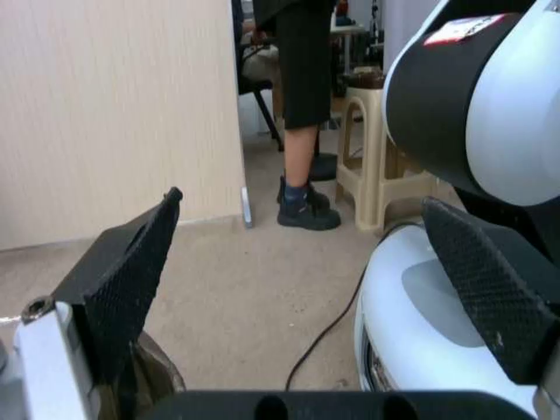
Distance of point (228, 141) from the lens, in metres?
1.236
As seen in the photo, which lies farther from the camera: point (497, 126) or point (205, 111)?
point (205, 111)
How far off is point (545, 240) from whoever took this picture, in metres?
0.329
closest to cam between point (336, 298) and point (32, 236)?
point (336, 298)
Estimate the distance between the camera and point (362, 319). Measure in metres.
0.530
